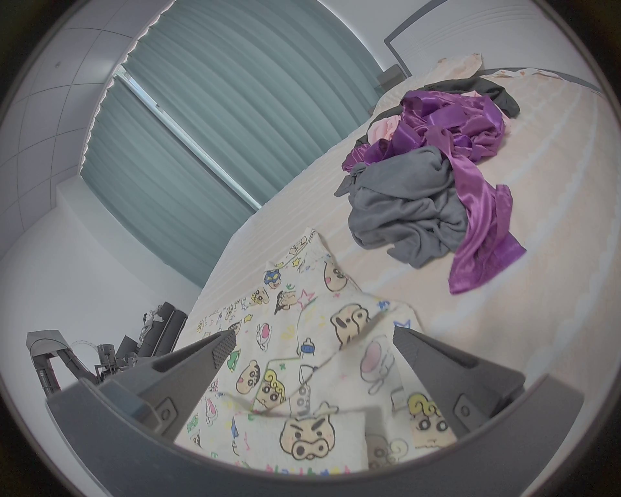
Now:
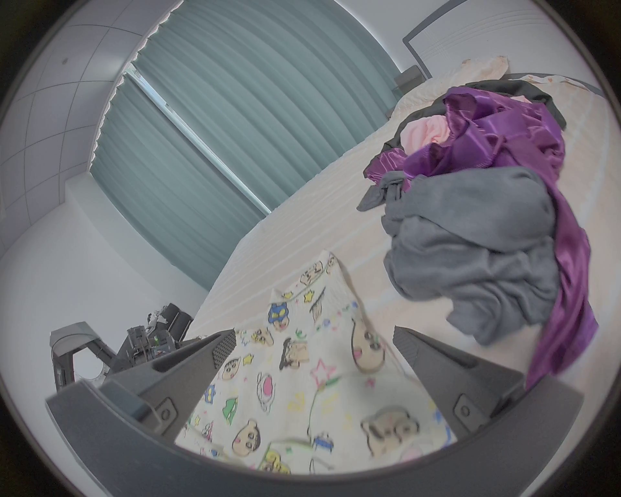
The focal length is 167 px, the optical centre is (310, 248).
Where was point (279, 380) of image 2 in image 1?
[274, 322]
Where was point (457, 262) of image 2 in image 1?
[383, 209]
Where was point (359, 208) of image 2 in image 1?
[336, 194]
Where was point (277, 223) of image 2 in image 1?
[268, 215]
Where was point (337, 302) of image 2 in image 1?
[315, 256]
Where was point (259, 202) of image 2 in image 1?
[250, 198]
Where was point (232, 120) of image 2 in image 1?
[222, 120]
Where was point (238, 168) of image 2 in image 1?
[228, 166]
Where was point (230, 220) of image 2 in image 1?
[222, 217]
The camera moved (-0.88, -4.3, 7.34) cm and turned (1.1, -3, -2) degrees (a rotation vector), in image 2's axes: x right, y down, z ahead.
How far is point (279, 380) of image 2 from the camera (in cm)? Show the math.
Match in image 1: (274, 322)
Lens distortion: too large to triangulate
Depth by eye: about 16.8 cm
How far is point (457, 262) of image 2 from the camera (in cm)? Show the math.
Match in image 1: (383, 209)
Lens distortion: too large to triangulate
Depth by eye: about 8.6 cm
